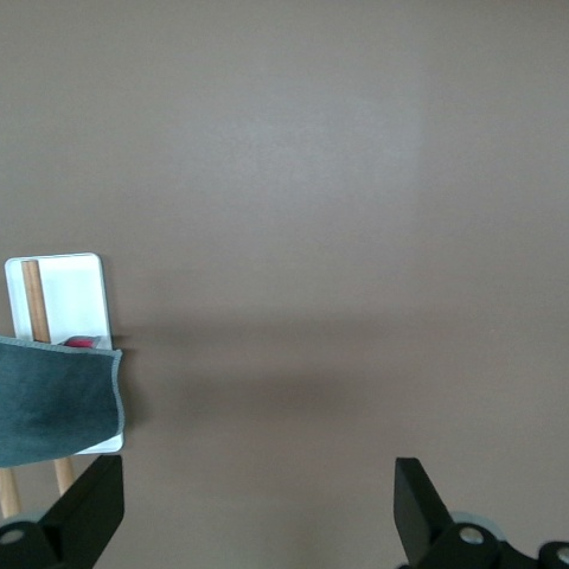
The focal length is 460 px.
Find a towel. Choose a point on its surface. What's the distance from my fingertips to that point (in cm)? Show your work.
Where the fingertips would meet: pixel (261, 463), depth ~ 16.4 cm
Towel: pixel (0, 402), depth ~ 40.3 cm
Forward = object depth - fingertip depth = 40.3 - 16.4 = 23.9 cm
Right of the fingertips ~ -24.6 cm
Down from the fingertips ~ 3.8 cm
Straight-line distance = sqrt(forward**2 + right**2 + down**2) = sqrt(23.9**2 + (-24.6)**2 + 3.8**2) = 34.5 cm
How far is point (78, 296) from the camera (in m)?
0.524
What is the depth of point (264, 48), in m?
0.488
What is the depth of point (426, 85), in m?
0.498
